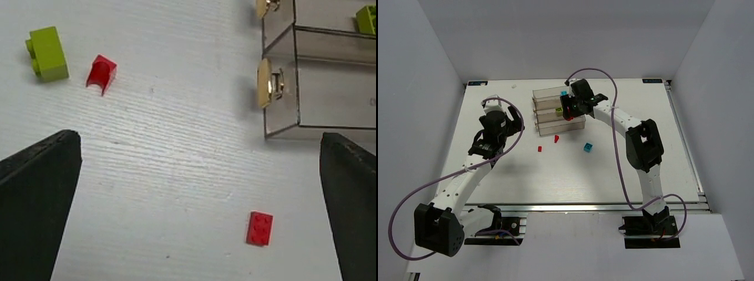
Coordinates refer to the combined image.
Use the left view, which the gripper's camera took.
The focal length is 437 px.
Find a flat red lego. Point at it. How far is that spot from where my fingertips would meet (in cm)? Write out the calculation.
Where the fingertips would meet: at (197, 141), depth: about 14.9 cm
Flat red lego: at (257, 229), depth: about 34.4 cm
Forward = object depth - fingertip depth = 34.4 - 14.9 = 19.5 cm
Right of the fingertips: about 4.0 cm
Down from the fingertips: about 9.2 cm
Distance = sqrt(forward^2 + right^2 + down^2) = sqrt(19.5^2 + 4.0^2 + 9.2^2) = 21.9 cm
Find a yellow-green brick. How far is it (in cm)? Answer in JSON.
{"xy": [47, 54], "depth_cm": 31.5}
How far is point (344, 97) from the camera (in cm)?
40.5
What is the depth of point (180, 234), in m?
0.335
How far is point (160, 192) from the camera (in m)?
0.340
